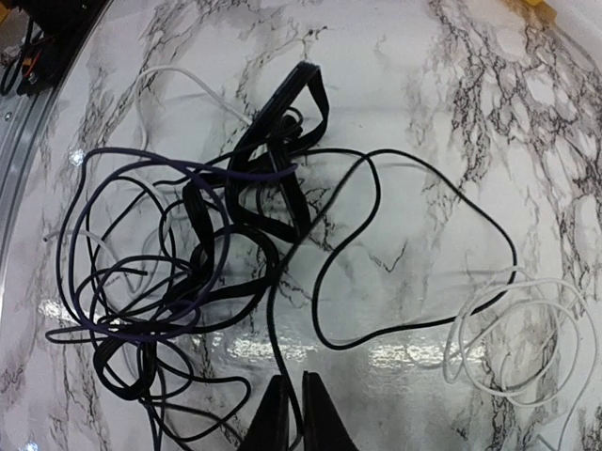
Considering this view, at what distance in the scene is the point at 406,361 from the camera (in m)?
0.123

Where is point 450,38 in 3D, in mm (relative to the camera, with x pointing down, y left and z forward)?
(-120, -102, 171)

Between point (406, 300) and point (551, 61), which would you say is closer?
point (406, 300)

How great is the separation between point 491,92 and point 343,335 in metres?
0.158

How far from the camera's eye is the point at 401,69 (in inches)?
6.58

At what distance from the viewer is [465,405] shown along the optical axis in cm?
11.3

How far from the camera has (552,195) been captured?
0.434 feet

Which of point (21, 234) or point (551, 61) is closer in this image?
point (551, 61)

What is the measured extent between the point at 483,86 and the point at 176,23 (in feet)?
0.745

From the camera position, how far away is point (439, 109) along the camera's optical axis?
0.156 m

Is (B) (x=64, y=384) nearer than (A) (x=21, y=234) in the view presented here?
Yes

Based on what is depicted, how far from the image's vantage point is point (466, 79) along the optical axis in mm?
160

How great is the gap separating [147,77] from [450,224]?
21.2 cm

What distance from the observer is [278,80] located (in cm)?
17.6

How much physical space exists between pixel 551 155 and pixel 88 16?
0.412 metres

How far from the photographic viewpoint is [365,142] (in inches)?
6.14

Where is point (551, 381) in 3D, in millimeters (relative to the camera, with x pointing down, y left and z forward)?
(75, -122, 107)
